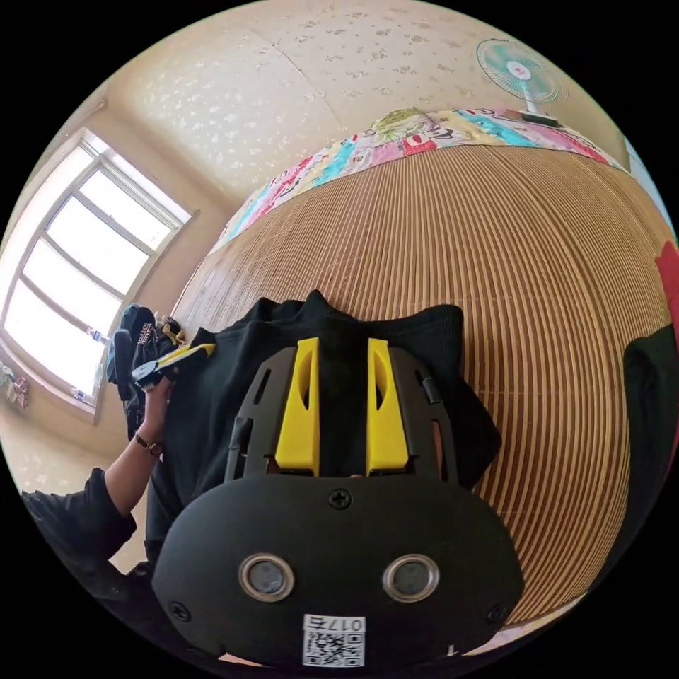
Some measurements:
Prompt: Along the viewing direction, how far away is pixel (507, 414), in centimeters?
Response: Maybe 12.1 centimeters.

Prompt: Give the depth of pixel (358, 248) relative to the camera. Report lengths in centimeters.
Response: The camera is 30.6 centimeters from pixel (358, 248).

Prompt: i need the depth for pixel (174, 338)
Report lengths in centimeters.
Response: The camera is 55.9 centimeters from pixel (174, 338).

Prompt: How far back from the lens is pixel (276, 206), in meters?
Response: About 0.720 meters.

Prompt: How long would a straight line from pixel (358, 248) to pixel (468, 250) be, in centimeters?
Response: I get 17.5 centimeters.

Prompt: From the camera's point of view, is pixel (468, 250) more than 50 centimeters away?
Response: No

